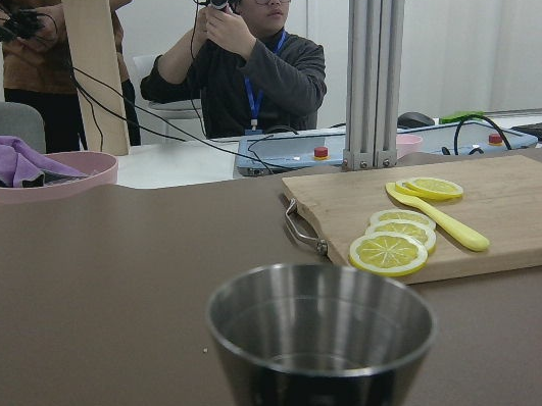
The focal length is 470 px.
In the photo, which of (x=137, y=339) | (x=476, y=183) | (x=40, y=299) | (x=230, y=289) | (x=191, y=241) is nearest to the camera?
(x=230, y=289)

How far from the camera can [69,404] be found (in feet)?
0.873

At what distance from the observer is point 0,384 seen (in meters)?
0.283

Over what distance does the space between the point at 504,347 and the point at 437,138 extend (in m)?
0.862

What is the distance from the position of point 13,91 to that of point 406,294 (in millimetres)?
1613

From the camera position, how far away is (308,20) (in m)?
2.441

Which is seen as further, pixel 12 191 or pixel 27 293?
pixel 12 191

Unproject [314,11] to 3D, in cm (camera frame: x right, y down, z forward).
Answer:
(22.5, -98.2, 243.1)

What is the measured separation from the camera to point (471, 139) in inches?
42.15

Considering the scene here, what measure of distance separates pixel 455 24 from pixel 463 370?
8.781 feet

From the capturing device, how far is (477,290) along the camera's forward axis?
362mm

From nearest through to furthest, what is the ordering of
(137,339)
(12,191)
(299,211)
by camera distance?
(137,339) → (299,211) → (12,191)

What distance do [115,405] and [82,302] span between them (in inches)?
4.79

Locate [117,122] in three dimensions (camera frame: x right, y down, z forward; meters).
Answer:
(-0.370, -0.194, 1.141)

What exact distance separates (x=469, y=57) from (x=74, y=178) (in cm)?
233.8

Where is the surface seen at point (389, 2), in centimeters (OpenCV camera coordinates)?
(14.0, -23.8, 56.2)

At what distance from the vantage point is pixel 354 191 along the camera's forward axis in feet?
1.715

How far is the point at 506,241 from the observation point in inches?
15.69

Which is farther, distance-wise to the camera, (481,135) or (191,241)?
(481,135)

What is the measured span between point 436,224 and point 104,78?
0.915 m

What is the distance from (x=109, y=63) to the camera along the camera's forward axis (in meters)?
1.096

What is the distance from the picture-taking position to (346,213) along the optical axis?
462 millimetres
